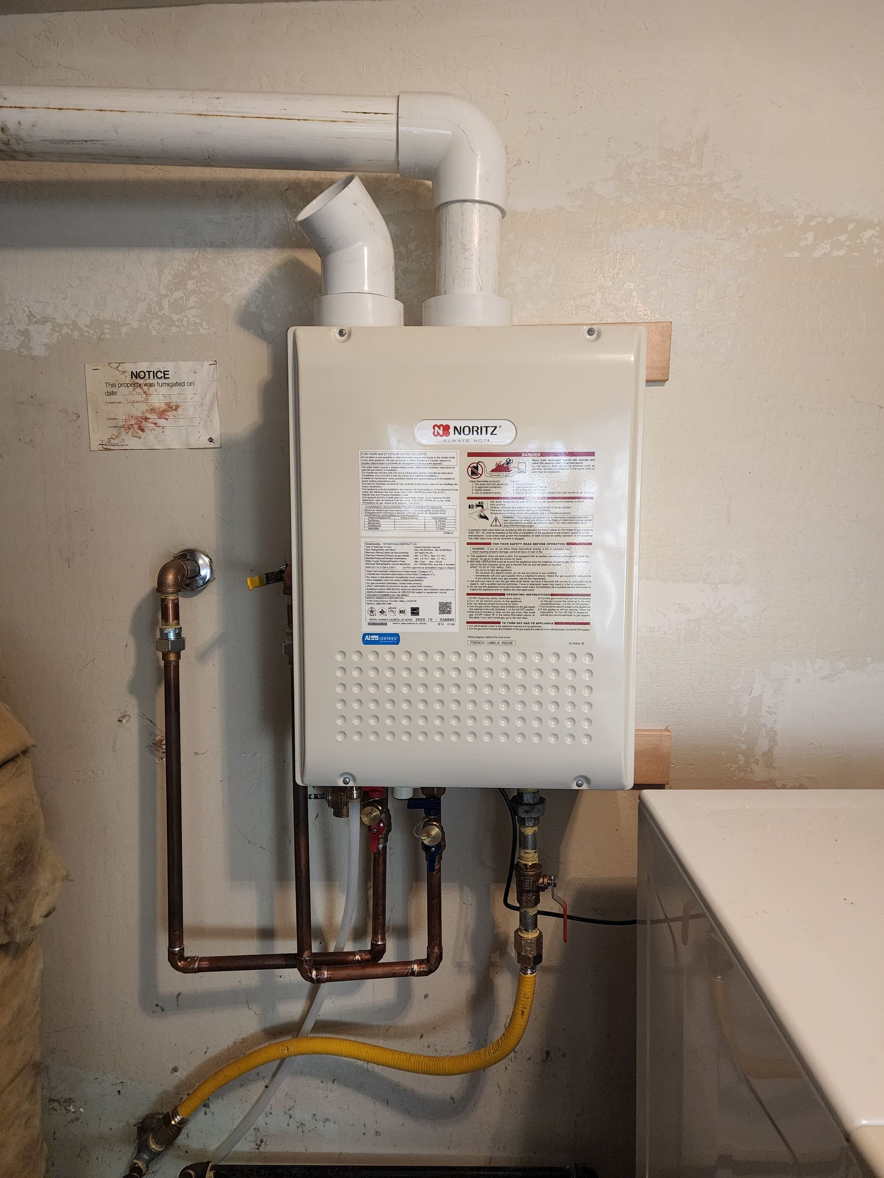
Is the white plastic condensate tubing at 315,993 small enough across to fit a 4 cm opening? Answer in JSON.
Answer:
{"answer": true}
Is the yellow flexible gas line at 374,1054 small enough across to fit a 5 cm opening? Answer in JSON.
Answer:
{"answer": true}
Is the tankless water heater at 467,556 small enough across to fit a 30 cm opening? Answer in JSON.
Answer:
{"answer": false}
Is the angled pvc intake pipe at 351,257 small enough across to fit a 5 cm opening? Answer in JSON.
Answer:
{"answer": false}
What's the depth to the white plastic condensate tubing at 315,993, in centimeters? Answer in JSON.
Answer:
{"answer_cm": 123.8}
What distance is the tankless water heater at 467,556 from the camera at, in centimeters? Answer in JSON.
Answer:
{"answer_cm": 96.2}
